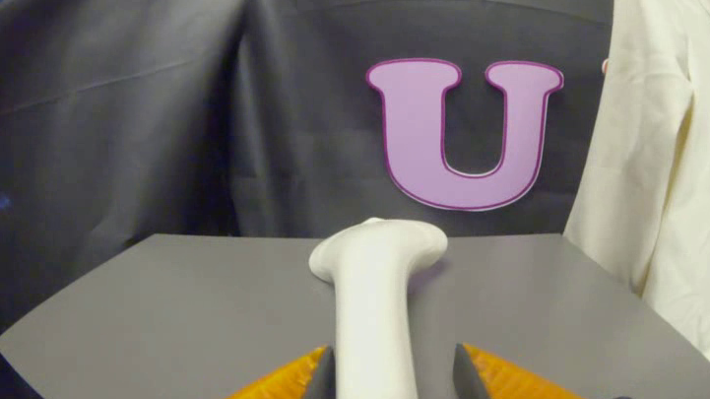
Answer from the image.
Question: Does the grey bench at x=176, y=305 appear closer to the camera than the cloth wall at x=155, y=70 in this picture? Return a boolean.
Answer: True

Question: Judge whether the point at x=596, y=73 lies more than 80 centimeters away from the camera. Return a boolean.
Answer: False

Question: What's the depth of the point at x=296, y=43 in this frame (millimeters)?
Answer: 496

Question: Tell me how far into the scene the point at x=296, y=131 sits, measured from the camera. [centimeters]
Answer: 53.8

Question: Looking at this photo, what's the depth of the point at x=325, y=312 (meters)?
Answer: 0.205

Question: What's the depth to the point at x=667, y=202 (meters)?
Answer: 0.152

